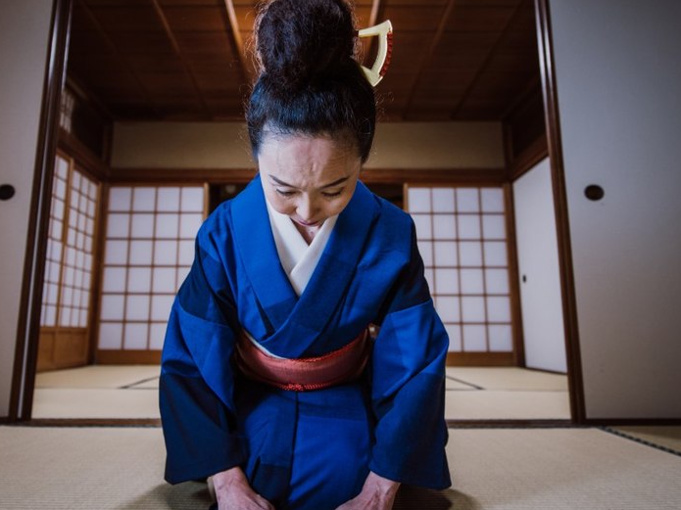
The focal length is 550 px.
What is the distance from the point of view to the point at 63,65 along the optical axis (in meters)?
2.63

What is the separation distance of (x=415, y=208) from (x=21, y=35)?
463cm

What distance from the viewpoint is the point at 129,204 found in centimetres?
635

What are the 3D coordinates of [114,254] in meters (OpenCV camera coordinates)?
(-2.66, -0.01, 6.30)

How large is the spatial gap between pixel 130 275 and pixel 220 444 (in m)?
5.62

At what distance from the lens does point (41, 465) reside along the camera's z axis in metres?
1.56

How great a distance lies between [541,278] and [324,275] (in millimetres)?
4997

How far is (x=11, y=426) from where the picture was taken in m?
2.19

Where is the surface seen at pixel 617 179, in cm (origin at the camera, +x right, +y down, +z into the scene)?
(127, -35, 261)

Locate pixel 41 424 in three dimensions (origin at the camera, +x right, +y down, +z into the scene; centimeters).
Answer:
(-124, 70, 223)

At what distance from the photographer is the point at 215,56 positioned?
4850 mm

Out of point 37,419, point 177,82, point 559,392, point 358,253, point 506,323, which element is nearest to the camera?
point 358,253

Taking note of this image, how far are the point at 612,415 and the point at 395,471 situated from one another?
1.74 meters

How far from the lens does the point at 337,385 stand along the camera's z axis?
1297mm

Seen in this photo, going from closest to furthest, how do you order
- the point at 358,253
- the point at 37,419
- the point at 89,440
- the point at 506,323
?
the point at 358,253 → the point at 89,440 → the point at 37,419 → the point at 506,323

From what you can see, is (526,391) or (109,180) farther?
(109,180)

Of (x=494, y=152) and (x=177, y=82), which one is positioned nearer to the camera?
(x=177, y=82)

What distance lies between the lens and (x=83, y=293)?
591cm

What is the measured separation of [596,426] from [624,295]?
589 mm

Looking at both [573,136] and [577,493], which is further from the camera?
[573,136]

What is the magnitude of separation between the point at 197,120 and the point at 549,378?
4.57 m

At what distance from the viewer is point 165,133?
20.6 ft

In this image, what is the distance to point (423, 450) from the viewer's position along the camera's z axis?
114 centimetres
